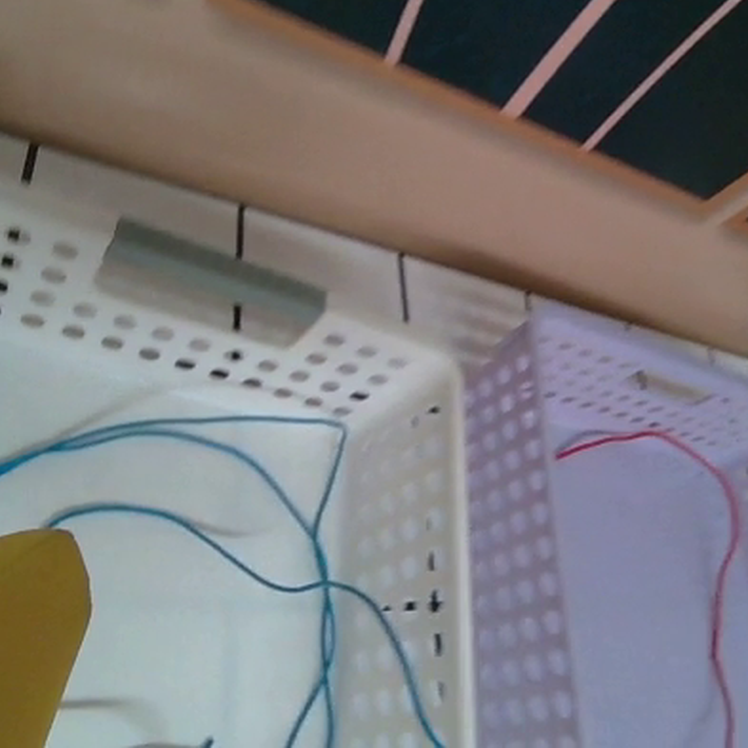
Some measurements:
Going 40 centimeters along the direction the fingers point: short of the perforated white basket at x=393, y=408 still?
no

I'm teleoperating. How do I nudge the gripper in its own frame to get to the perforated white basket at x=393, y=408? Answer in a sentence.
You'd move 2.7 centimeters to the left, 12.6 centimeters down and 21.5 centimeters forward.

